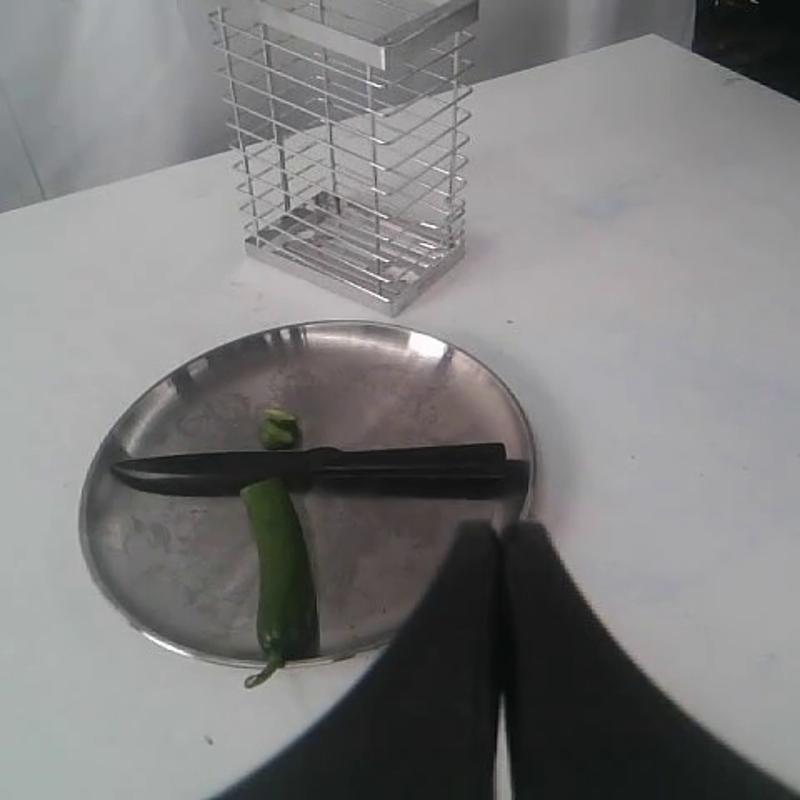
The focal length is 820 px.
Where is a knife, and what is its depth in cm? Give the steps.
Position in the image: (447, 467)
Edges: (117, 477), (507, 469)
Apparent size = √((507 − 117)² + (477 − 469)²) = 390 px
Real size ≈ 22.9 cm
Depth = focal length × real size ÷ apparent size = 820 × 22.9 ÷ 390 = 48.1 cm
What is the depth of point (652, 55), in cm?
101.8
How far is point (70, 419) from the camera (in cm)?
53.5
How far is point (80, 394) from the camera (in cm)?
55.3
